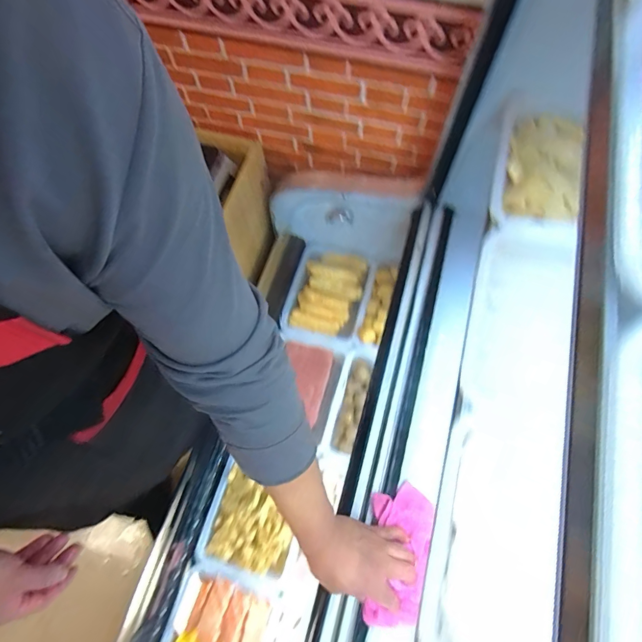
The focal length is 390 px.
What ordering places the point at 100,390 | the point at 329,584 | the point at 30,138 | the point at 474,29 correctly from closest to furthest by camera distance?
the point at 30,138 → the point at 100,390 → the point at 329,584 → the point at 474,29

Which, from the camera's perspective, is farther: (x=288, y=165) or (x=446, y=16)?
(x=288, y=165)

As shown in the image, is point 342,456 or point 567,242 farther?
point 342,456

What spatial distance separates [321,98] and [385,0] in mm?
206

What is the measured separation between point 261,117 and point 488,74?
1.453 ft

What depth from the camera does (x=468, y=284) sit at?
2.565 ft

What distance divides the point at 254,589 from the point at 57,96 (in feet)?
2.640

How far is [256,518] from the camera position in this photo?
2.476ft

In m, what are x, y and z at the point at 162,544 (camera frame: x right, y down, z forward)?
(-0.316, 0.445, 0.772)

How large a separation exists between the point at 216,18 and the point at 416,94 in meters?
0.359

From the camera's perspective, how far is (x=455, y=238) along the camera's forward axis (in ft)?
2.478

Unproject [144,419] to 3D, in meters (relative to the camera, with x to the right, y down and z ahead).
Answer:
(-0.236, 0.132, 0.520)

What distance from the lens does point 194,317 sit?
0.278 meters

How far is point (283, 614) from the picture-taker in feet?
2.350

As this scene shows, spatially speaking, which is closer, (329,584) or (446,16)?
(329,584)

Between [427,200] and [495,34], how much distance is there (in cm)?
26.8

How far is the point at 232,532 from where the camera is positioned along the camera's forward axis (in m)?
0.758

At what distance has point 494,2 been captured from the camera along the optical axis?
0.562 metres

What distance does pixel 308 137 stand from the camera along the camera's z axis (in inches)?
32.45

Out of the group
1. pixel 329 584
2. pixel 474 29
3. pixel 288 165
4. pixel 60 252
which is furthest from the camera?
pixel 288 165

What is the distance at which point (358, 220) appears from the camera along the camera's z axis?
33.59 inches

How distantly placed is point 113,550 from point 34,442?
1.210m

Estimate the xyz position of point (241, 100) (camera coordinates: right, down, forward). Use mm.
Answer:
(-159, -444, 780)
